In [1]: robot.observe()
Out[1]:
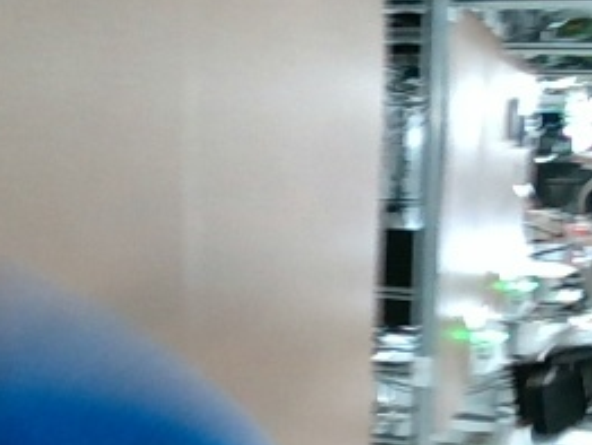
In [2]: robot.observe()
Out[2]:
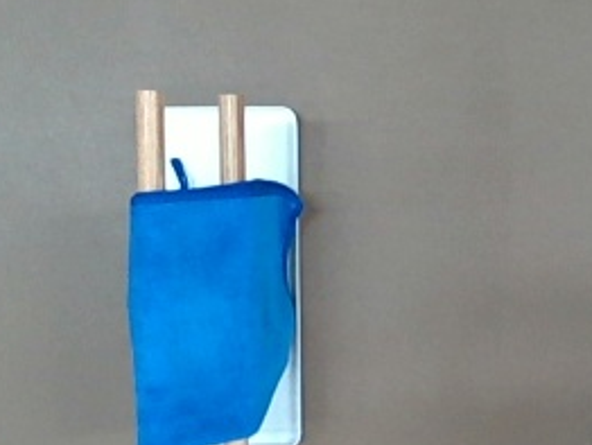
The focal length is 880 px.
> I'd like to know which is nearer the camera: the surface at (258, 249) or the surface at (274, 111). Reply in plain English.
The surface at (258, 249) is closer.
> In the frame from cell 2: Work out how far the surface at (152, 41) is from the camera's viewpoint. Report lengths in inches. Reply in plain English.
The depth is 24.9 inches.
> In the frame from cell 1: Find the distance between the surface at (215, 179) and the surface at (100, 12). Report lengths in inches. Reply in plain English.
About 9.7 inches.
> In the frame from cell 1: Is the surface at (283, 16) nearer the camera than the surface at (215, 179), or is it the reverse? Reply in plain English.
Looks like the surface at (215, 179).
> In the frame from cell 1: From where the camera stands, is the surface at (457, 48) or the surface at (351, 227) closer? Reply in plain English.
The surface at (351, 227) sits closer.
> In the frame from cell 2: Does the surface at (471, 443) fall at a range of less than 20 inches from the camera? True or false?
False
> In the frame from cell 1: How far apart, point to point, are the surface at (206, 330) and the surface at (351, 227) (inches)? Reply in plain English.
It's about 20.2 inches.
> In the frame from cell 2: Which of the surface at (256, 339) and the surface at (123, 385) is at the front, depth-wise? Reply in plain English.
the surface at (256, 339)
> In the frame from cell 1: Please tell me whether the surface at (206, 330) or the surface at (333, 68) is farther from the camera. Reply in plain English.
The surface at (333, 68), it's more distant.
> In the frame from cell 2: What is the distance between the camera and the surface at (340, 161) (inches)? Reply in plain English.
It's about 24.5 inches away.
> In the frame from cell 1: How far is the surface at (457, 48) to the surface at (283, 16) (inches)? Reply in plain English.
Straight line: 37.4 inches.
